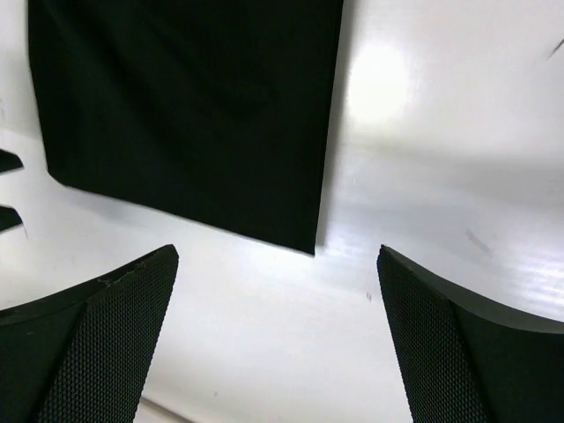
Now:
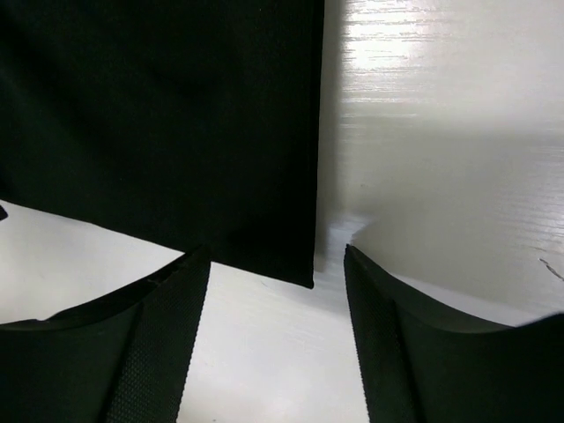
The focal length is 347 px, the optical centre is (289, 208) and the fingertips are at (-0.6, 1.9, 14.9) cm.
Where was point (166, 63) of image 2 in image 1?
[229, 90]
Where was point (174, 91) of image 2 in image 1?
[231, 109]
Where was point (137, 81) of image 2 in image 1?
[204, 100]
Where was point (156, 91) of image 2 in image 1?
[217, 108]
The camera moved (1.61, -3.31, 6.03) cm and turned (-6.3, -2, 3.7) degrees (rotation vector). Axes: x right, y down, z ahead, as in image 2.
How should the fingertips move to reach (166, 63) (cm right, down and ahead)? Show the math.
In image 1: (229, 90)
Lens distortion: small
Without the rotation = (229, 90) rotated by (6.3, 2, -3.7) degrees = (230, 50)
Parallax in x = 230 - 166 = 64 px
Pixels from centre = 230 - 289 = -59 px
Depth = (focal length * move right - pixels from centre * move ahead) / parallax = (347 * 1.61 - (-59) * 6.03) / 64 = (558.67 - (-355.77)) / 64 = 914.44 / 64 = 14.3 cm
Right of the camera = (x - centre x) * depth / focal length = (166 - 289) * 14.3 / 347 = -5.1 cm
Down from the camera = (y - centre y) * depth / focal length = (63 - 208) * 14.3 / 347 = -6.0 cm
From the fingertips = (right, down, depth) - fingertips = (-5.1, -6.0, 14.3) - (-0.6, 1.9, 14.9) = (-4.5, -7.9, -0.6) cm
Between the fingers? no
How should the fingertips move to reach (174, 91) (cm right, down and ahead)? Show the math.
In image 1: (231, 109)
Lens distortion: small
Without the rotation = (231, 109) rotated by (6.3, 2, -3.7) degrees = (234, 71)
Parallax in x = 234 - 174 = 60 px
Pixels from centre = 234 - 289 = -55 px
Depth = (focal length * move right - pixels from centre * move ahead) / parallax = (347 * 1.61 - (-55) * 6.03) / 60 = (558.67 - (-331.65)) / 60 = 890.32 / 60 = 14.8 cm
Right of the camera = (x - centre x) * depth / focal length = (174 - 289) * 14.8 / 347 = -4.9 cm
Down from the camera = (y - centre y) * depth / focal length = (91 - 208) * 14.8 / 347 = -5.0 cm
From the fingertips = (right, down, depth) - fingertips = (-4.9, -5.0, 14.8) - (-0.6, 1.9, 14.9) = (-4.3, -6.9, -0.1) cm
Between the fingers? no
